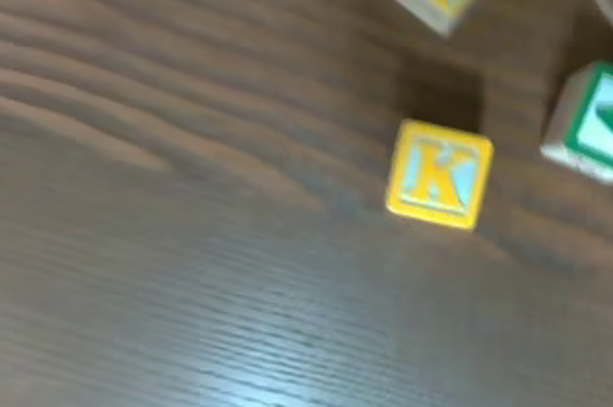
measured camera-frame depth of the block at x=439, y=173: 8 inches
